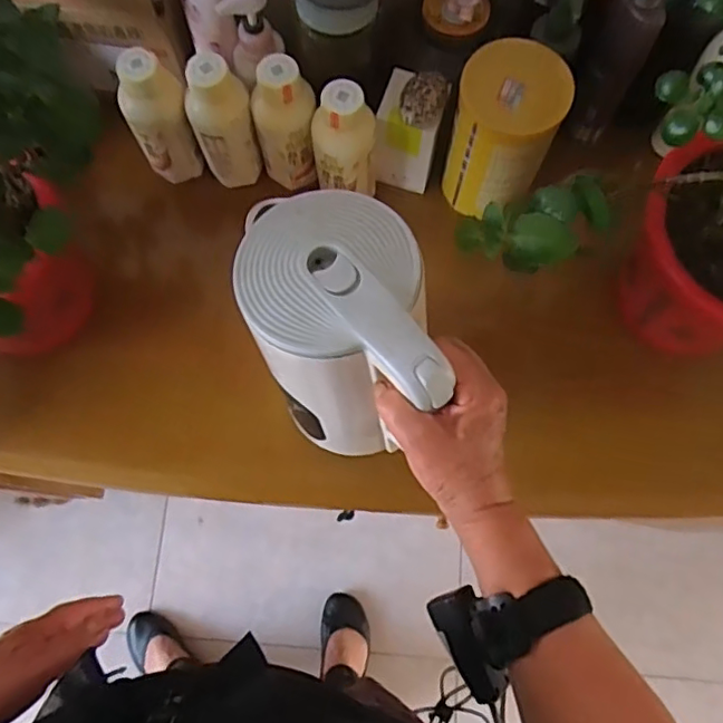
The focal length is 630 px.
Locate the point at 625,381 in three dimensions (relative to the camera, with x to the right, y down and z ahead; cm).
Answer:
(27.0, 2.0, 64.6)

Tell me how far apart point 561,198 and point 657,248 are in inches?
5.02

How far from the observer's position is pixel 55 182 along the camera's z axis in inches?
21.45

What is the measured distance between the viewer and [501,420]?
1.369 ft

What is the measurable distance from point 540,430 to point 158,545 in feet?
2.854

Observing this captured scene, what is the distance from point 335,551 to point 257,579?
0.530ft

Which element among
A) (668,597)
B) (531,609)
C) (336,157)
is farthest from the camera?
(668,597)

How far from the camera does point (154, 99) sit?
59.1 centimetres

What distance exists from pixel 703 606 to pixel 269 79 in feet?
3.906

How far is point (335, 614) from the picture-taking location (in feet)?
3.863

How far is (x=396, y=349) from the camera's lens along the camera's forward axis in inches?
15.67

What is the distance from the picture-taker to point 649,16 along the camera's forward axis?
0.576 m

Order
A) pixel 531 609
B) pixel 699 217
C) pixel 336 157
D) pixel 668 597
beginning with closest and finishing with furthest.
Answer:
pixel 531 609
pixel 699 217
pixel 336 157
pixel 668 597

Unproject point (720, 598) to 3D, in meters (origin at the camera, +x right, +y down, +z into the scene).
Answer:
(0.674, 0.446, 1.188)

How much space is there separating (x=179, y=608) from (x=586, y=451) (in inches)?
35.19

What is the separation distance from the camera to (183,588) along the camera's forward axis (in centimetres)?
121.9

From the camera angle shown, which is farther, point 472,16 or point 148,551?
point 148,551

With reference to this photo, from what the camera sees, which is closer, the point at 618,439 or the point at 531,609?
the point at 531,609

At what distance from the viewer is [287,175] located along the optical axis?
68.9cm

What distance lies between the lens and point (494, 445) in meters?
0.412

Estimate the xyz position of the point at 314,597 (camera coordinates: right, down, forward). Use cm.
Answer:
(-9.1, 45.5, 121.9)

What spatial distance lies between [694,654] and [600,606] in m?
0.182

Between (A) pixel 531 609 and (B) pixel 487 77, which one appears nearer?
(A) pixel 531 609
